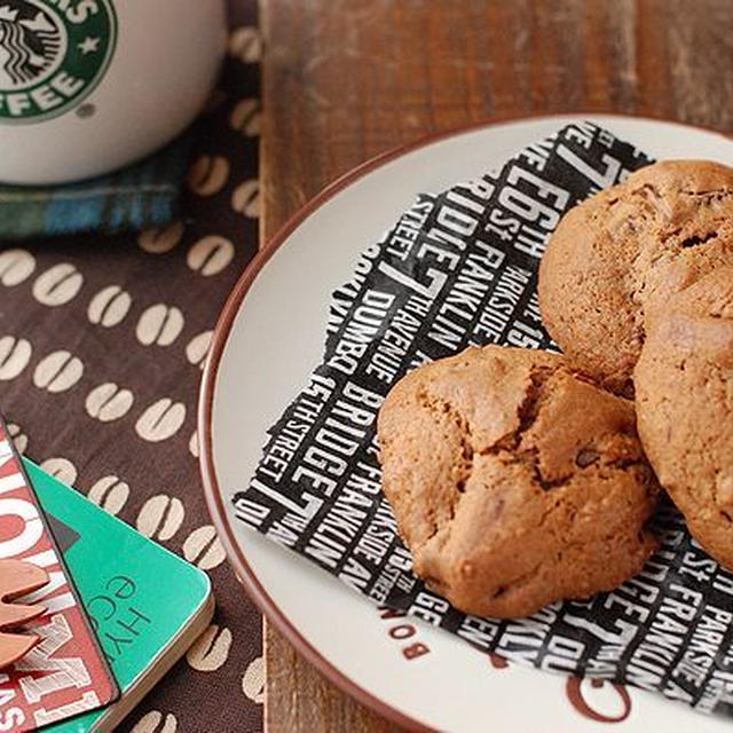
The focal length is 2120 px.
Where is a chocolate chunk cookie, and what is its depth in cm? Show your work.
Position in the image: (515, 481)
Edge pixels: (394, 387), (632, 573)
Apparent span = √((632 − 394)² + (573 − 387)²) = 302 px
Physical span ≈ 6.7 cm
Depth = focal length × physical span / apparent span = 2120 × 6.7 / 302 = 47.0 cm
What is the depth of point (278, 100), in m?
0.620
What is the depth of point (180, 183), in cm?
59.8
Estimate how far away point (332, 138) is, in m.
0.606
